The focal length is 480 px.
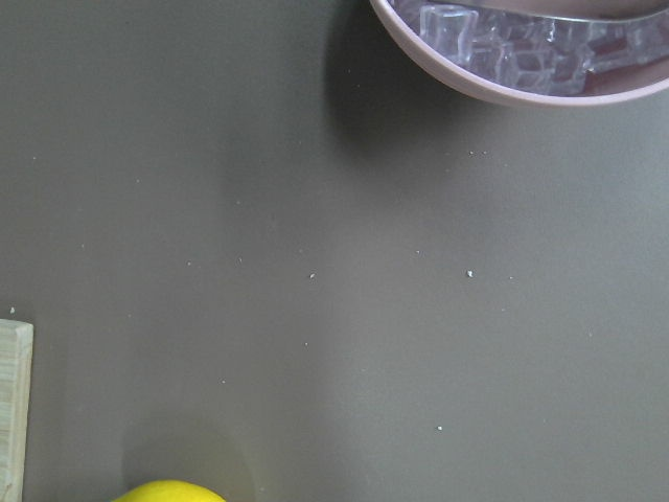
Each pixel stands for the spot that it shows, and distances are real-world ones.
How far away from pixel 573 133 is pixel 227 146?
8.52 inches

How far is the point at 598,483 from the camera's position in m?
0.31

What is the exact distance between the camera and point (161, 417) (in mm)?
312

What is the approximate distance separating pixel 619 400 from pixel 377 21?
0.930 ft

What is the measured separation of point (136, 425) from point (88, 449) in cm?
3.6

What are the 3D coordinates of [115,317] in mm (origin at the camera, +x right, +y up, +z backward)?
(-142, -44, -311)

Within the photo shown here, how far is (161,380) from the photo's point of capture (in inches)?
12.27

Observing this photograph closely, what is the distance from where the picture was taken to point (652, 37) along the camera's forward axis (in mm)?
234

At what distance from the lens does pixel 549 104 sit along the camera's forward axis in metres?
0.20

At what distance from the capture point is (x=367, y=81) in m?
0.30

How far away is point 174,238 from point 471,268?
0.19 m

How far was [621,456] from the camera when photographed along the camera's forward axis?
30.8cm

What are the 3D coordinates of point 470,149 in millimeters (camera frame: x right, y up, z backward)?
(85, 63, -303)

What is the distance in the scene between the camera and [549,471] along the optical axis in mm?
309

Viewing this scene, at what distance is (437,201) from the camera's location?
30.4 centimetres

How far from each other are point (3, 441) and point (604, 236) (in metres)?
0.40

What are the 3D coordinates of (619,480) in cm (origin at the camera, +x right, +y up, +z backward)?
(18.2, -14.9, -30.9)

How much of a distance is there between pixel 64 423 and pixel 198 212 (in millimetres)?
163
